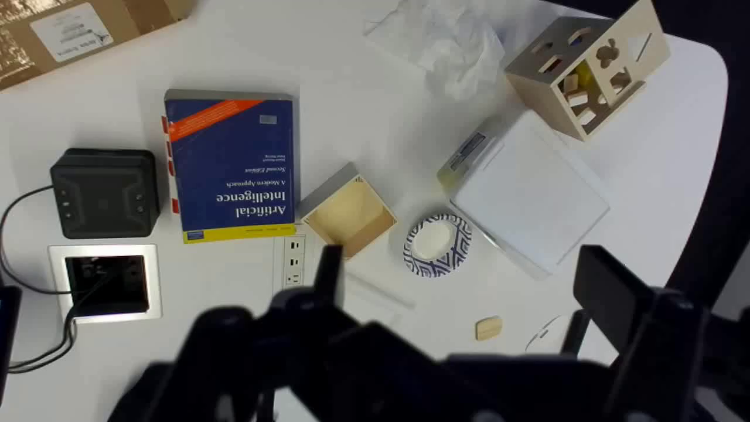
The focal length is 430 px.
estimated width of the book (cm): 19.3
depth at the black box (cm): 62.1
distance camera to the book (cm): 66.7
